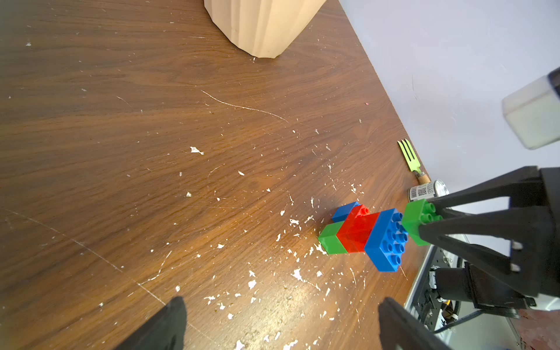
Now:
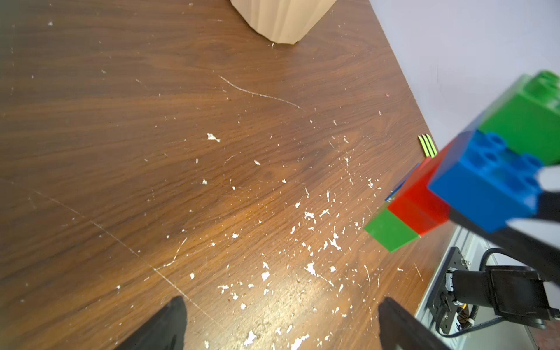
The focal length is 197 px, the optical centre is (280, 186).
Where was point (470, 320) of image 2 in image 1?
[454, 316]
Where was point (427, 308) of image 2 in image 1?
[413, 306]
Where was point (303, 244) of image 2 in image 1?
[289, 251]
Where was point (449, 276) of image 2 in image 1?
[432, 274]
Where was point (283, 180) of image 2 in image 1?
[268, 189]
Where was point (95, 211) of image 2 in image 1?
[76, 228]
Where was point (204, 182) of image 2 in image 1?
[188, 194]
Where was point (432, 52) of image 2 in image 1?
[406, 63]
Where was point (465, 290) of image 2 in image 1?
[446, 287]
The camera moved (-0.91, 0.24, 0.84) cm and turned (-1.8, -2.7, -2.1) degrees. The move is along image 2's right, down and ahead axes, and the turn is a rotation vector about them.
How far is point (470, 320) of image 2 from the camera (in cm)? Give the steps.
Same point in image 1: (454, 316)
Lens distortion: small, but non-square pixels can throw off triangulation
Estimated depth ≈ 39.6 cm
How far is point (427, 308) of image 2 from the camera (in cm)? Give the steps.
Same point in image 1: (413, 306)
Lens distortion: small, but non-square pixels can throw off triangulation
Estimated depth ≈ 37.9 cm
